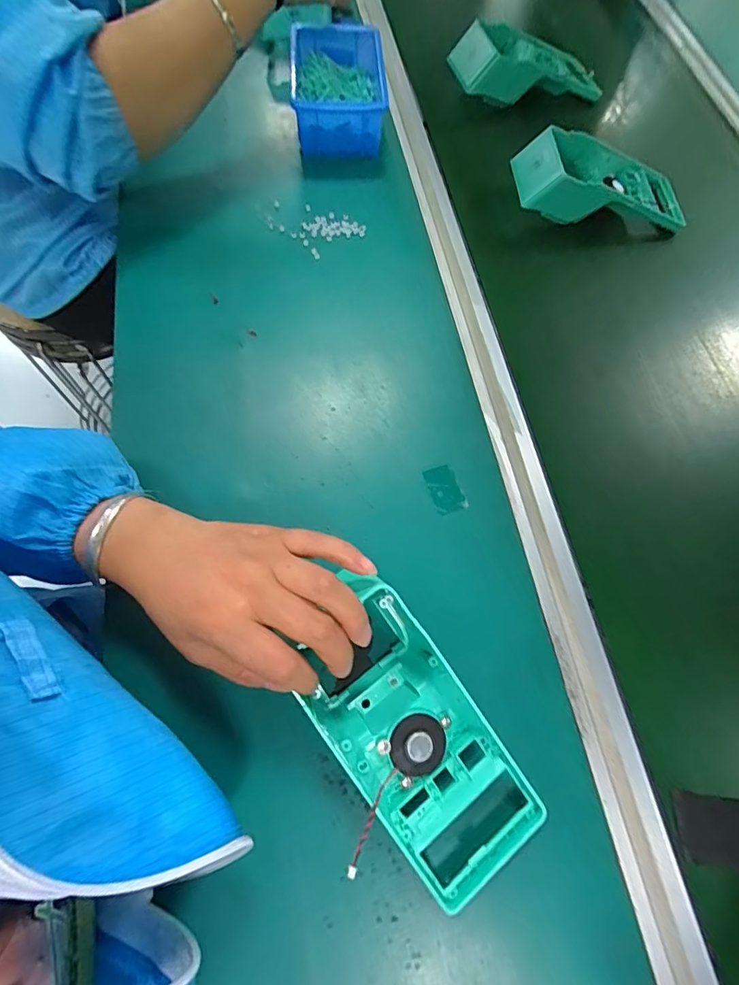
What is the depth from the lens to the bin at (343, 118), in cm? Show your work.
Edge pixels: (339, 23), (338, 159)
Physical span across the line of sight: about 15.0 cm
Span in pixels = sqrt((339 - 338)^2 + (159 - 23)^2) = 136 px
Focal length: about 460 px
Depth = focal length * physical span / span in pixels = 460 * 15.0 / 136 = 50.7 cm
